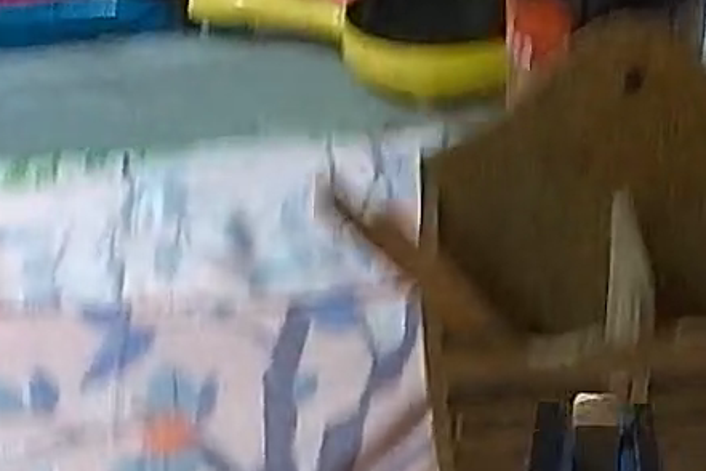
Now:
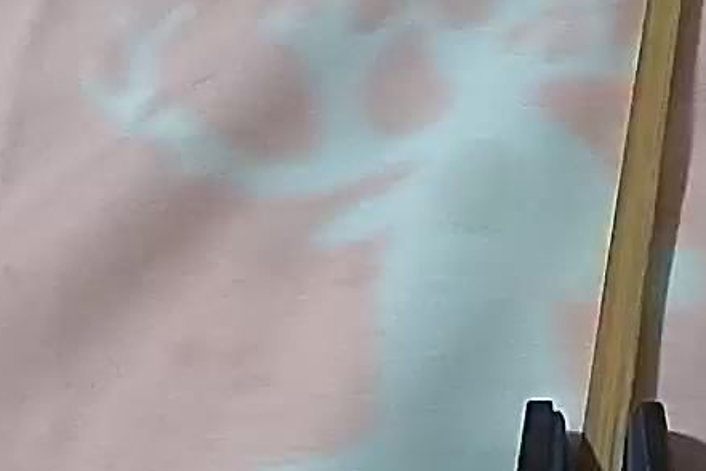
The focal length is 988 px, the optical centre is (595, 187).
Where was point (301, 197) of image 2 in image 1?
out of view
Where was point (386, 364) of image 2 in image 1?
out of view
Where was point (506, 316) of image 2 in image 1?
out of view
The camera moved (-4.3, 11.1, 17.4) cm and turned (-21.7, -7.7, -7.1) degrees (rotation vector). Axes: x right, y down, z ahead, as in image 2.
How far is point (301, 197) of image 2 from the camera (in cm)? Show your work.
Match in image 1: out of view, so can't triangulate
Depth ≈ 14.5 cm
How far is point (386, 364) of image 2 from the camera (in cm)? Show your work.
Match in image 1: out of view, so can't triangulate
Depth ≈ 13.1 cm
